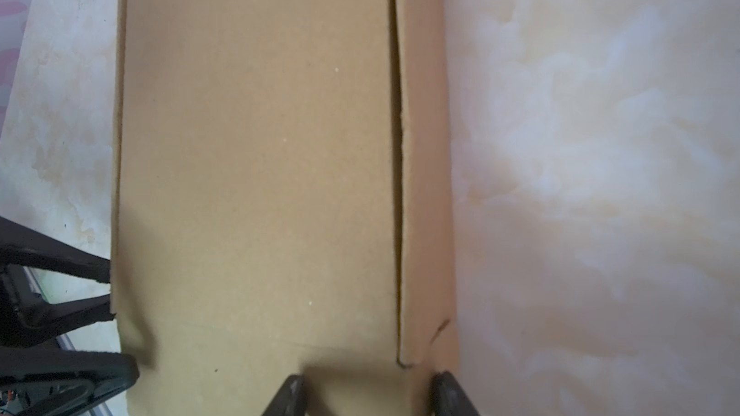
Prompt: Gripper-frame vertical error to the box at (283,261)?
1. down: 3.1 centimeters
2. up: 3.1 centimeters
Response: 2

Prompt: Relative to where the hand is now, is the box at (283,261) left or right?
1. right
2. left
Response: 2

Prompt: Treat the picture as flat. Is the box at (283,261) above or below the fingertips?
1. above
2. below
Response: 1

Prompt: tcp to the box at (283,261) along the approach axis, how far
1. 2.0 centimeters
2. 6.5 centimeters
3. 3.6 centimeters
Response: 1

